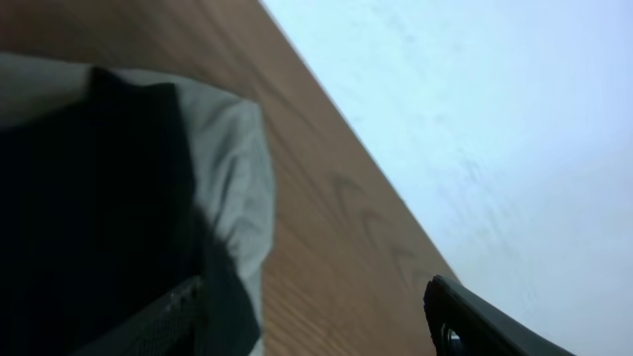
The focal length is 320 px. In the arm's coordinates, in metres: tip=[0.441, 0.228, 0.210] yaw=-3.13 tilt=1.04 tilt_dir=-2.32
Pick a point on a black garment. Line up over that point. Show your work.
Black garment: at (106, 238)
Spot straight below the gripper: (132, 269)
Error right in the picture ≈ -0.014 m
Error up in the picture ≈ 0.017 m
Picture right, in the arm's axes = (cos(yaw), sin(yaw)) = (cos(-3.13), sin(-3.13)) = (-1.000, -0.012)
Picture up, in the arm's axes = (-sin(yaw), cos(yaw)) = (0.012, -1.000)
Move = error right × picture right + error up × picture up = -0.014 × (-1.000, -0.012) + 0.017 × (0.012, -1.000) = (0.014, -0.017) m
Target = tip + move = (0.441, 0.228) + (0.014, -0.017) = (0.455, 0.211) m
Distance to move = √(0.014² + (-0.017)²) = 0.022 m
Lined up to begin with (within 0.02 m)? 0.022 ≥ 0.02, so no
